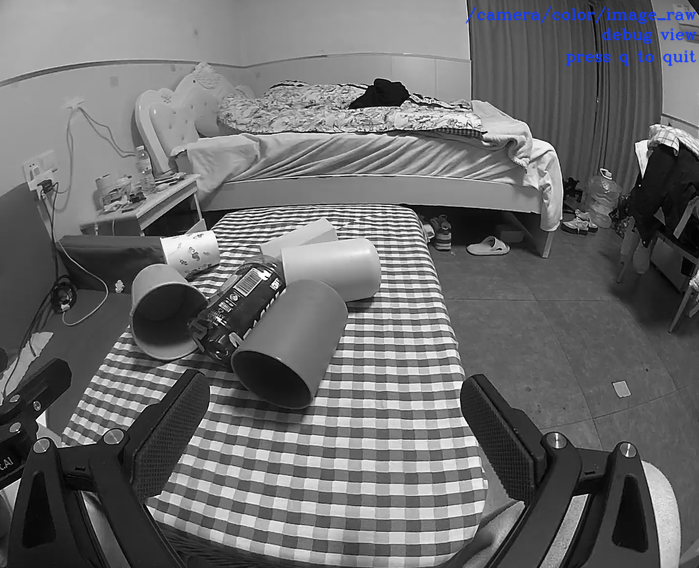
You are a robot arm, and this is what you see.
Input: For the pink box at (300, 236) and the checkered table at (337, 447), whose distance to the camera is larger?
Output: the pink box
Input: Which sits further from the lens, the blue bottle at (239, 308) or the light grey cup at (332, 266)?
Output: the light grey cup
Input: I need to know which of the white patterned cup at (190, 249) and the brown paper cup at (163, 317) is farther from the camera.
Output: the white patterned cup
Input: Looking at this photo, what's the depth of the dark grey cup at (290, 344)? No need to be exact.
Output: about 0.21 metres
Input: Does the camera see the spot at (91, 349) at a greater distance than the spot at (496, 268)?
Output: no
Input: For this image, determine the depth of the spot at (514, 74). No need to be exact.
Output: about 2.03 metres
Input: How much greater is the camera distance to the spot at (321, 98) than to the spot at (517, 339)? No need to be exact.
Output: about 0.68 metres
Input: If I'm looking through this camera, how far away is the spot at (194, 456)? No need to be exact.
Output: about 0.19 metres
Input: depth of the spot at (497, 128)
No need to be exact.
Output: about 1.10 metres
